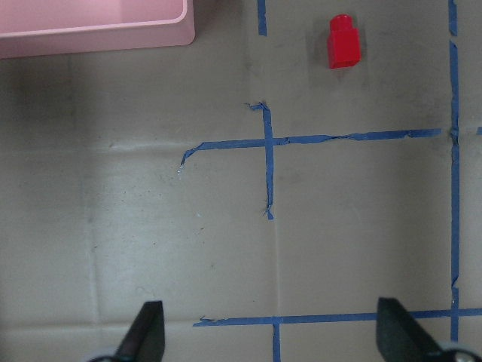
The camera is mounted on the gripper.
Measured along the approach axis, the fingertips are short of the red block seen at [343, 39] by 27.6 cm.
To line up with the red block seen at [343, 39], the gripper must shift right.
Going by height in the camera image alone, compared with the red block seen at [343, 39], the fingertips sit lower.
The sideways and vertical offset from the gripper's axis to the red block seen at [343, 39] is 10.6 cm right and 19.5 cm up.
